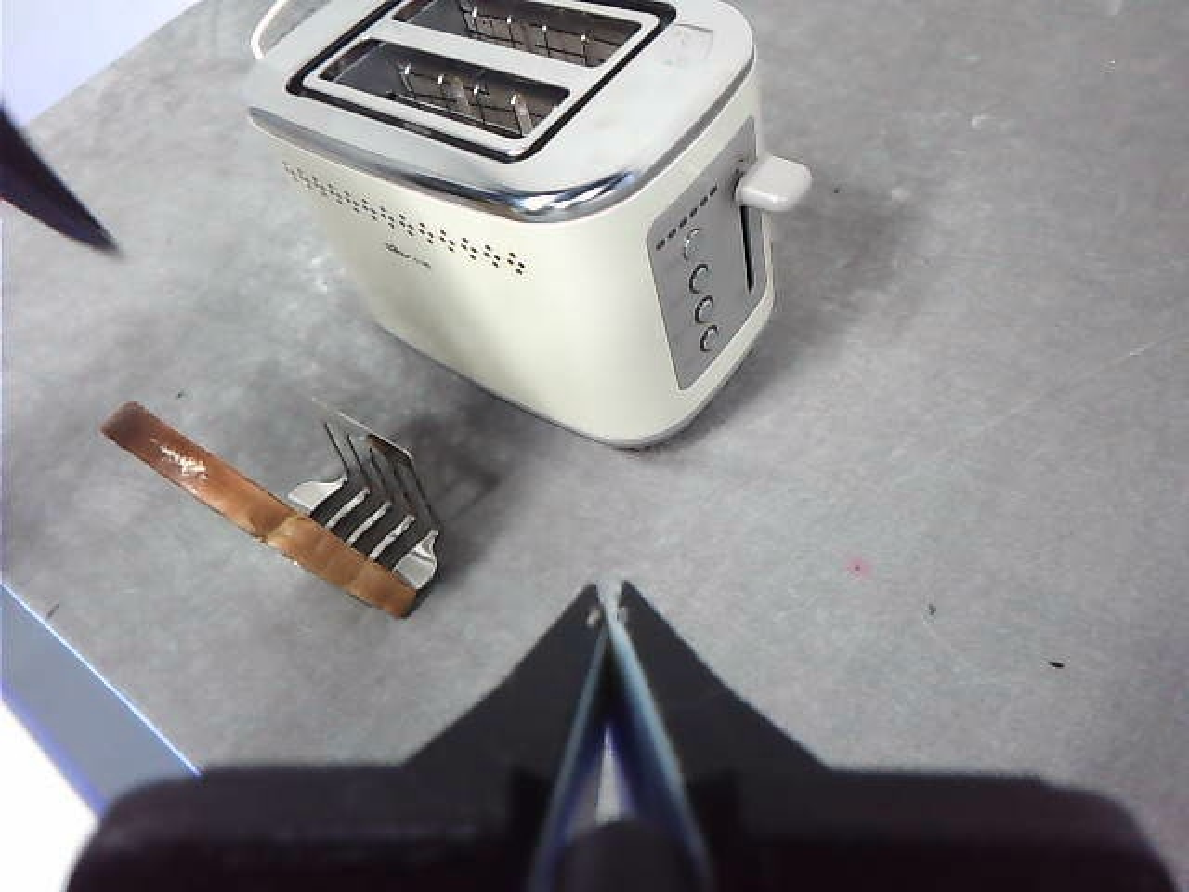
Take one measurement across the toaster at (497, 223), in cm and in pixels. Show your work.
Actual size ≈ 23.4 cm
Edge pixels: (322, 223), (770, 223)
Apparent size = 770 − 322 = 448 px
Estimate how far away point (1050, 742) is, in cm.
33.8
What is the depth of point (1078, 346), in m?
0.442
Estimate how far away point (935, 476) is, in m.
0.416
